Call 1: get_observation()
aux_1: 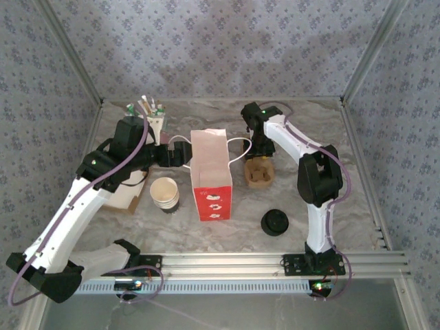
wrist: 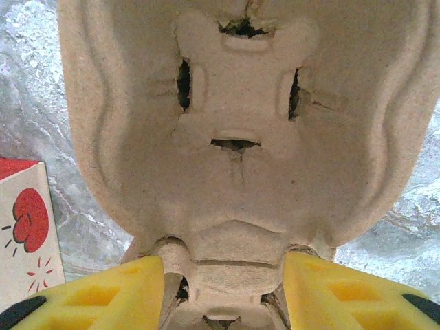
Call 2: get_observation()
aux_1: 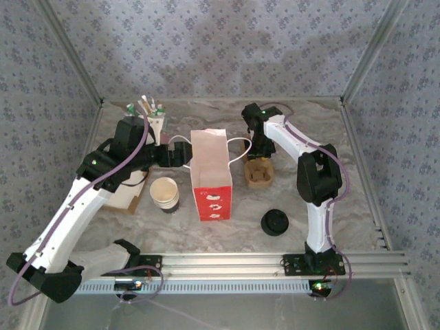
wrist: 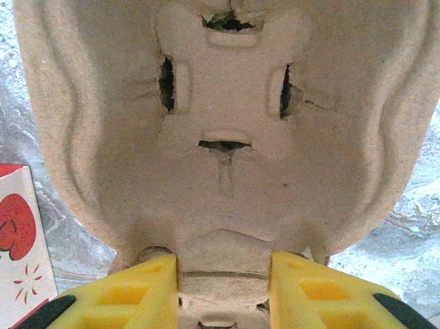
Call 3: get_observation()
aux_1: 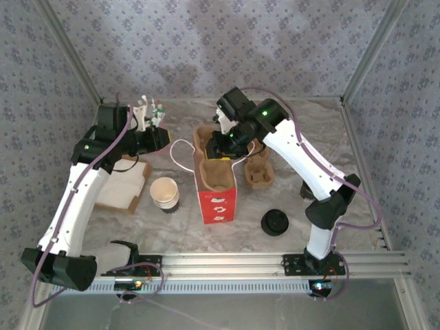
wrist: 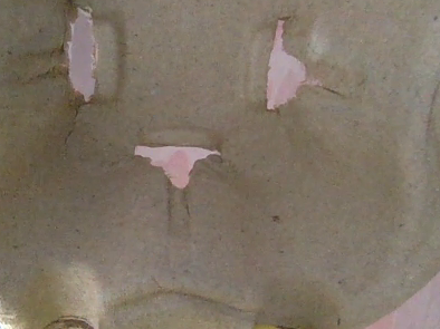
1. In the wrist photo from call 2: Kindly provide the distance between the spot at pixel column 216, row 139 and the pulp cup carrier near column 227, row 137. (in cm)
0.4 centimeters
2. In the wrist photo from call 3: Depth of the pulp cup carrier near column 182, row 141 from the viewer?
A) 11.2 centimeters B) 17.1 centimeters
A
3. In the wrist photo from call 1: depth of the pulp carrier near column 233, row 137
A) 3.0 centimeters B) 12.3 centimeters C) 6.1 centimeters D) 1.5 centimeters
B
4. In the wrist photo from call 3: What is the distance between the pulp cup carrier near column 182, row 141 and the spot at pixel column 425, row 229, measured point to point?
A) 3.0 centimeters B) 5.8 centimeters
B
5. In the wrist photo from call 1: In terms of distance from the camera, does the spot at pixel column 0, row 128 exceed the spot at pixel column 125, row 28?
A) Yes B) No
A
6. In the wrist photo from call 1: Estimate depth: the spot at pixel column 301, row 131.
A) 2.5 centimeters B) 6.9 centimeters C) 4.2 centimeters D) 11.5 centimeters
D
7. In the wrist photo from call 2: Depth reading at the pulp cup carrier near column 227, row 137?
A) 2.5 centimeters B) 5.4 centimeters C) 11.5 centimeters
C
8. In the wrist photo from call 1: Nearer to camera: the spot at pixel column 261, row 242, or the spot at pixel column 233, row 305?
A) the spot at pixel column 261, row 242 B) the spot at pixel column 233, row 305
A
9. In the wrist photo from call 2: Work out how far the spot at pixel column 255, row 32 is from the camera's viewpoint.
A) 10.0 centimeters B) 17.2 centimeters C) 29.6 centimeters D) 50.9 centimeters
A
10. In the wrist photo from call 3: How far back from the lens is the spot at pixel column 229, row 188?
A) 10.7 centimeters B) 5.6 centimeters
A
